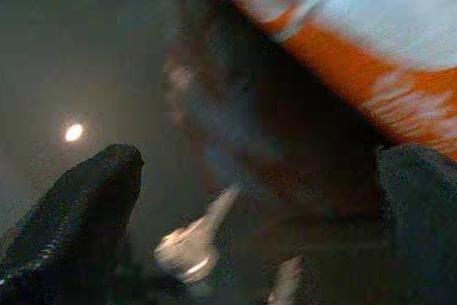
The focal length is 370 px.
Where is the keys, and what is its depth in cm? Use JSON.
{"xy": [190, 247], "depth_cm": 19.3}
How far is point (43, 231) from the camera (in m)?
0.063
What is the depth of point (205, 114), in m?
0.221
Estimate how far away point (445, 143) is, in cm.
17.3
